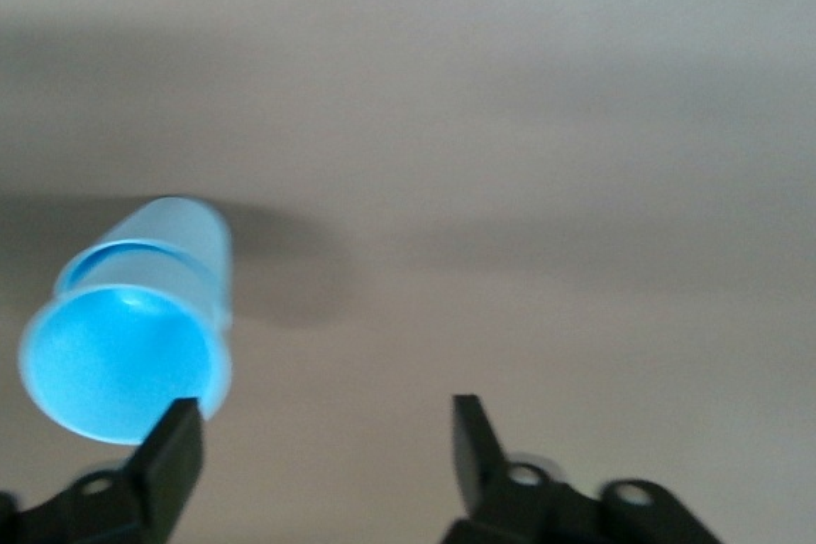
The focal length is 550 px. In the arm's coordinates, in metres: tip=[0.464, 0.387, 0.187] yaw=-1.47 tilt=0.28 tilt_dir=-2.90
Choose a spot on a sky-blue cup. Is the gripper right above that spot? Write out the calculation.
Sky-blue cup: pixel (129, 337)
Spot straight below the gripper: (331, 193)
Gap right in the picture ≈ -0.101 m
Gap up in the picture ≈ -0.040 m
Picture right, in the arm's axes = (cos(yaw), sin(yaw)) = (cos(-1.47), sin(-1.47)) = (0.101, -0.995)
Picture up, in the arm's axes = (-sin(yaw), cos(yaw)) = (0.995, 0.101)
Move = gap right × picture right + gap up × picture up = -0.101 × (0.101, -0.995) + (-0.040) × (0.995, 0.101) = (-0.050, 0.096) m
Goal = tip + move = (0.464, 0.387) + (-0.050, 0.096) = (0.414, 0.483) m
Length of the move = √((-0.050)² + 0.096²) = 0.108 m
Lined up (within 0.02 m)? 0.108 ≥ 0.02, so no
